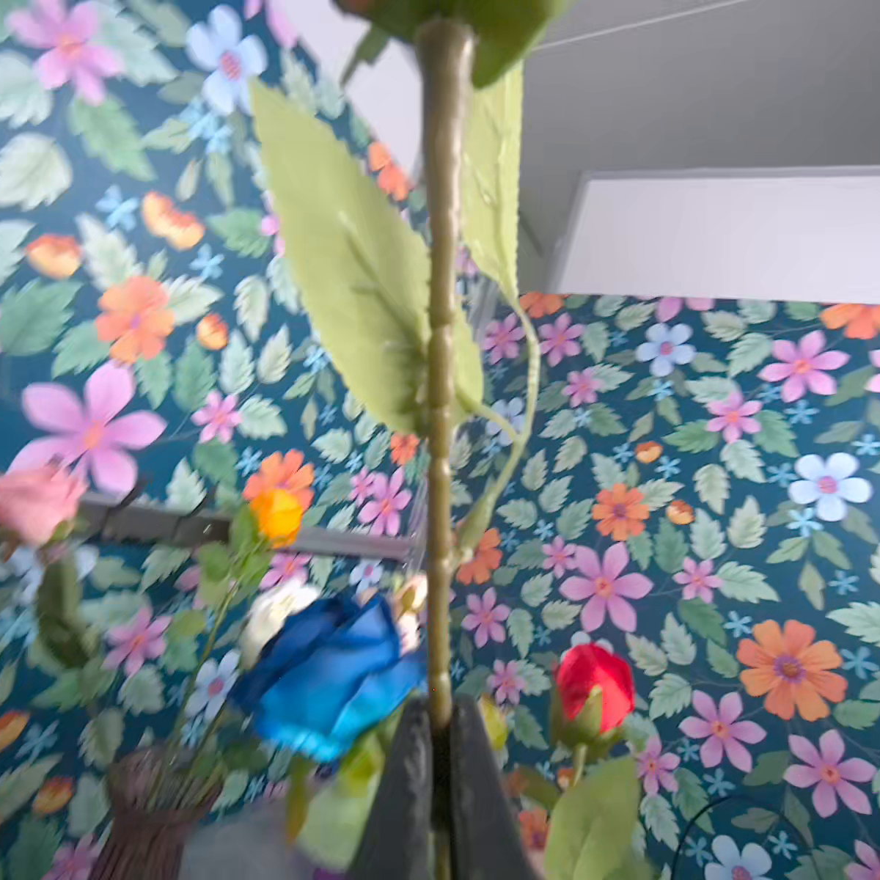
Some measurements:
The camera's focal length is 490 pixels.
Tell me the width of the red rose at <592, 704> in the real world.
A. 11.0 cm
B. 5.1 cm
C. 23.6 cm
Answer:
B
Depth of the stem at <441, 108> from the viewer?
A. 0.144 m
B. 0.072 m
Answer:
B
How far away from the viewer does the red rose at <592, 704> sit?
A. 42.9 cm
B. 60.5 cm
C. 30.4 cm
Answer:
C
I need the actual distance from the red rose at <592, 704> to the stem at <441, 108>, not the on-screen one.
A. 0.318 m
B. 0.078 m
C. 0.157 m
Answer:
A
